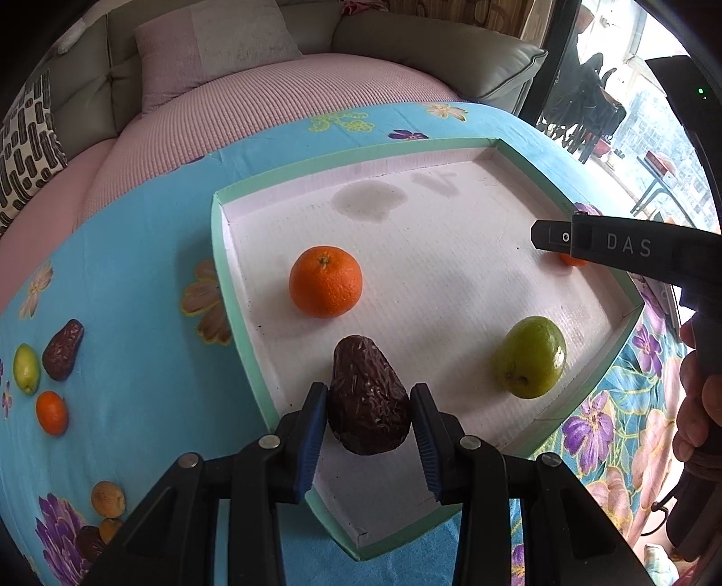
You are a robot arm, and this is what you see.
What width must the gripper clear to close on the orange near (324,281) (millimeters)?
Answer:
38 millimeters
